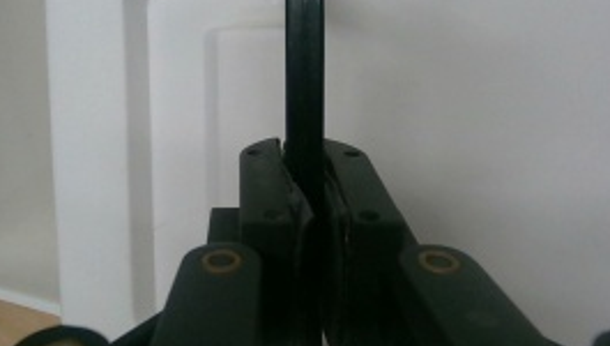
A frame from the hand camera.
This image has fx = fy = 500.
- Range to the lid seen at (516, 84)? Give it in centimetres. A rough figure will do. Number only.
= 15
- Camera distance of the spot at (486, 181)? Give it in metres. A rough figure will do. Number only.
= 0.15
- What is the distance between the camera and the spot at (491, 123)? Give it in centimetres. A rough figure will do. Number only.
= 15
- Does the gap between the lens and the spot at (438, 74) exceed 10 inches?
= No.
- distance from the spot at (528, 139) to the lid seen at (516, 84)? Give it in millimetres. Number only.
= 16
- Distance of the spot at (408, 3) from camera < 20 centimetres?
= Yes.
